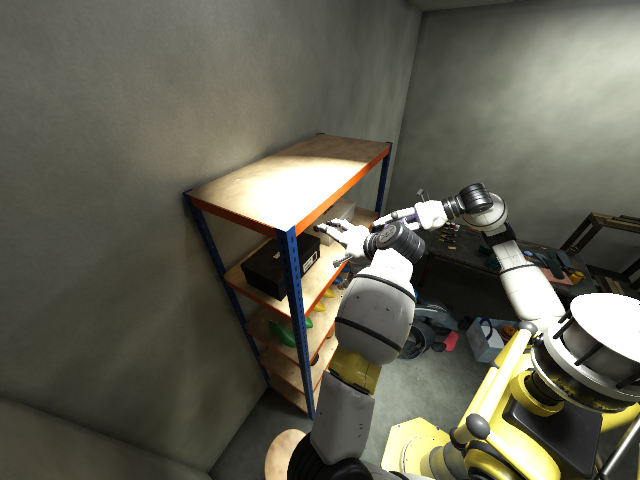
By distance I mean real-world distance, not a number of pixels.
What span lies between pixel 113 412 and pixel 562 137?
3820 mm

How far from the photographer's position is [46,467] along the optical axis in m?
0.479

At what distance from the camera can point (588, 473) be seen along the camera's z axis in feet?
1.792

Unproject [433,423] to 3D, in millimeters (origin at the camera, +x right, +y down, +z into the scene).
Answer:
(852, 1378, 1686)

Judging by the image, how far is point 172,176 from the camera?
2.391ft

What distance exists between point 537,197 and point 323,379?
3.383 metres

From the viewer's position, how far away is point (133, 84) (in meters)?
0.578

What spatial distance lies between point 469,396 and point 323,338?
1.506 m

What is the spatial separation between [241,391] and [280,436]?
385 millimetres

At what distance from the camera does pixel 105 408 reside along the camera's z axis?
77.9 cm

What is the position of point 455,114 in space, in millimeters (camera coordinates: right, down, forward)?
(1545, -1431, 2560)

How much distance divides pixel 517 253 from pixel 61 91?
158.4 cm

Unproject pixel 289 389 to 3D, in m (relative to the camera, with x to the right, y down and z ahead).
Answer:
(-0.243, 1.192, 1.790)

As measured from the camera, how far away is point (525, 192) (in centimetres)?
261.5

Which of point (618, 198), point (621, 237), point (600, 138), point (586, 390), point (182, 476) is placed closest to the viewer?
point (586, 390)

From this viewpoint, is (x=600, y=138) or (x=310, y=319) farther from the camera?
(x=600, y=138)

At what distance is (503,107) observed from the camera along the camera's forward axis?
2327mm

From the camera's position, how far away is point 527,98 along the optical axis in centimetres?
220.5

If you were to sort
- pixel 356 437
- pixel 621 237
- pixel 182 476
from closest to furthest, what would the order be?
1. pixel 356 437
2. pixel 182 476
3. pixel 621 237

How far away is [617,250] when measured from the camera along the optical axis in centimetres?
247.1

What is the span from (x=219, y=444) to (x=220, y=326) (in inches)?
40.08

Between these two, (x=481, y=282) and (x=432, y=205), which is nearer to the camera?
(x=432, y=205)
